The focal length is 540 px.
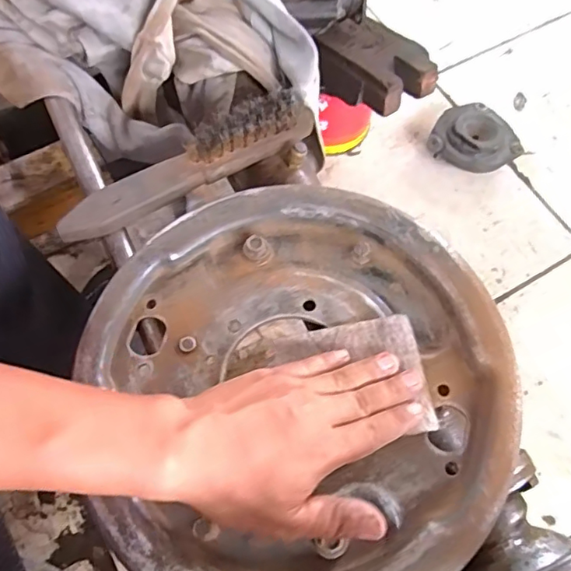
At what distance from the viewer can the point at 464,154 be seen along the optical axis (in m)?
0.833

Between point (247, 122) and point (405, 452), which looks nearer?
point (405, 452)

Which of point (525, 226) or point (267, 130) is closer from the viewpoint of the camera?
point (267, 130)

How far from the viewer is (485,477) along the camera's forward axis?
33.5 centimetres

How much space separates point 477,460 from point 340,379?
0.101m

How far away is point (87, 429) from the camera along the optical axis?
0.891 ft

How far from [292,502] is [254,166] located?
29.2 cm

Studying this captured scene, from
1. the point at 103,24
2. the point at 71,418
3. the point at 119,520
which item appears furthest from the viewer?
the point at 103,24

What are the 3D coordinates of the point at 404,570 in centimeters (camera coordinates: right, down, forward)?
(7.1, 16.9, 31.9)

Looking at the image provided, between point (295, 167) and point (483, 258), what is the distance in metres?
0.447

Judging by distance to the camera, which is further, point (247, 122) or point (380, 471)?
point (247, 122)

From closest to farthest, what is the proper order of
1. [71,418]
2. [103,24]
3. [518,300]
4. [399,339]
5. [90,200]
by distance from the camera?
[71,418] → [399,339] → [90,200] → [103,24] → [518,300]

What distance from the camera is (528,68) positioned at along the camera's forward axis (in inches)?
37.22

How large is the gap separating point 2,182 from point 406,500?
0.590m

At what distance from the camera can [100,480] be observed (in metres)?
0.277

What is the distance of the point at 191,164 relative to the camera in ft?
1.468

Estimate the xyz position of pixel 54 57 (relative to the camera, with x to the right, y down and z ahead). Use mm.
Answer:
(-209, -206, 487)

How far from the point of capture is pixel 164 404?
0.297 meters

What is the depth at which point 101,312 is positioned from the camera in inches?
15.63

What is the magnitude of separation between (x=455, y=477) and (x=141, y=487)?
0.198 m

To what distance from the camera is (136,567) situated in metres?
0.328

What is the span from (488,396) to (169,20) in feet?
1.295

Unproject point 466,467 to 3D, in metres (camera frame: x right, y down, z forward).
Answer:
(0.117, 0.118, 0.348)
